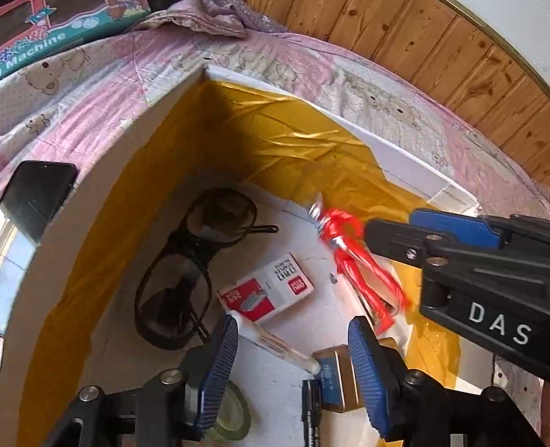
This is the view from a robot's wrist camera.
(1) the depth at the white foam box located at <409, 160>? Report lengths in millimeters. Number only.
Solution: 177
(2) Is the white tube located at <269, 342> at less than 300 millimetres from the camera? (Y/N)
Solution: Y.
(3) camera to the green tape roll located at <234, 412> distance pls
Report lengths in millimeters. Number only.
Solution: 159
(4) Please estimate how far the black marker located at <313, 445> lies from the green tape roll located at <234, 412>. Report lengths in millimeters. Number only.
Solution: 66
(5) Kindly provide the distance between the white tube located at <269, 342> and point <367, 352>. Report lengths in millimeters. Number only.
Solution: 122
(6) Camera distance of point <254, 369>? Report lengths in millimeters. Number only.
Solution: 193
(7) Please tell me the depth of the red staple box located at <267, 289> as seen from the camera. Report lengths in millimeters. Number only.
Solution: 212
